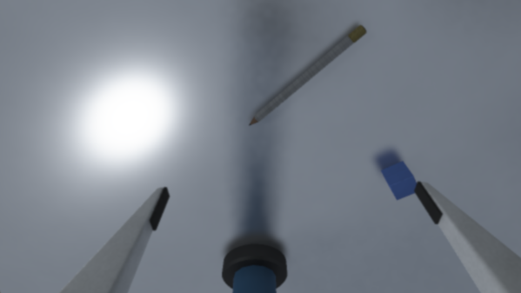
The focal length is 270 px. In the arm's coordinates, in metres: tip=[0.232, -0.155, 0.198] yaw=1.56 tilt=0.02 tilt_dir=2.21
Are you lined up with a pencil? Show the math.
Pencil: pixel (310, 73)
Spot straight below the gripper: (274, 56)
Gap right in the picture: about 0.031 m
Gap up in the picture: about -0.013 m
Picture right, in the arm's axes = (cos(yaw), sin(yaw)) = (cos(1.56), sin(1.56)) = (0.011, 1.000)
Picture up, in the arm's axes = (-sin(yaw), cos(yaw)) = (-1.000, 0.011)
Move = gap right * picture right + gap up * picture up = 0.031 * (0.011, 1.000) + (-0.013) * (-1.000, 0.011) = (0.013, 0.031) m
Target = tip + move = (0.232, -0.155) + (0.013, 0.031) = (0.245, -0.124) m
Length of the move = sqrt(0.013^2 + 0.031^2) = 0.034 m
Lined up (within 0.02 m)? 0.034 >= 0.02, so no
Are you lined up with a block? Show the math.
Block: pixel (399, 180)
Spot straight below the gripper: (274, 56)
Gap right in the picture: about 0.126 m
Gap up in the picture: about -0.123 m
Picture right, in the arm's axes = (cos(yaw), sin(yaw)) = (cos(1.56), sin(1.56)) = (0.011, 1.000)
Picture up, in the arm's axes = (-sin(yaw), cos(yaw)) = (-1.000, 0.011)
Move = gap right * picture right + gap up * picture up = 0.126 * (0.011, 1.000) + (-0.123) * (-1.000, 0.011) = (0.124, 0.125) m
Target = tip + move = (0.232, -0.155) + (0.124, 0.125) = (0.356, -0.030) m
Length of the move = sqrt(0.124^2 + 0.125^2) = 0.176 m
Lined up (within 0.02 m)? 0.176 >= 0.02, so no
